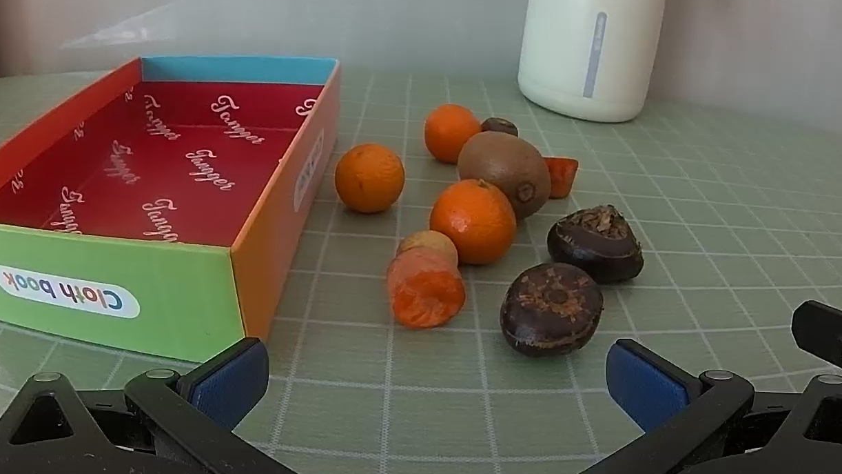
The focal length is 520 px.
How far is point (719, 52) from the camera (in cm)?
53.3
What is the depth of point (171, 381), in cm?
9.0
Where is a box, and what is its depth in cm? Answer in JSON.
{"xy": [142, 216], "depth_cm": 25.5}
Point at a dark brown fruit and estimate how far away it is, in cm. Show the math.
Location: (552, 307)
Edges: (501, 310), (601, 310)
Apparent span = 601 − 501 = 100 px
True span ≈ 4.0 cm
Depth = focal length × true span / apparent span = 520 × 4.0 / 100 = 20.8 cm
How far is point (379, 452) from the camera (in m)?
0.16
